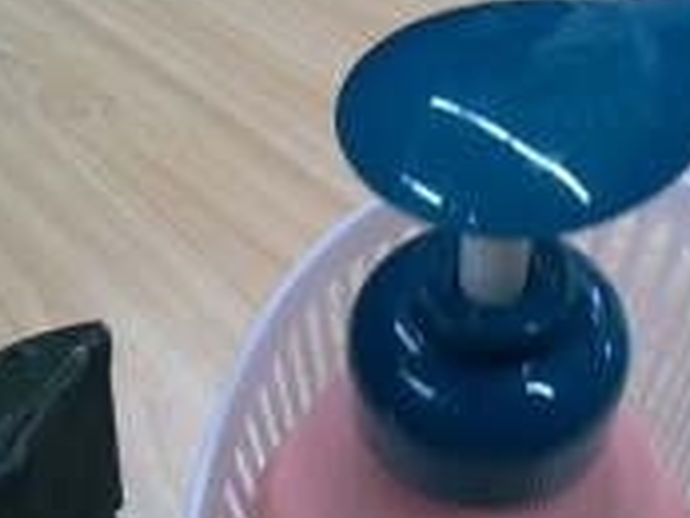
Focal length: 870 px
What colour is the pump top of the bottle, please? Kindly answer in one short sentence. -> The pump top is dark blue.
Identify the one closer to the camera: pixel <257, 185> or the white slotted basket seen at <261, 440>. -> white slotted basket seen at <261, 440>
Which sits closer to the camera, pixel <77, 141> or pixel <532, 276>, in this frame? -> pixel <532, 276>
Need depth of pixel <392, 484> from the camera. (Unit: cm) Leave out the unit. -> 13.2
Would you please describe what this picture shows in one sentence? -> A pink bottle with a dark blue pump top stands in a pale slotted basket on a light wood-grain surface, with a dark object at the lower left edge.
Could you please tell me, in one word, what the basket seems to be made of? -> Plastic
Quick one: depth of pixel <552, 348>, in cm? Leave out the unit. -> 11.6
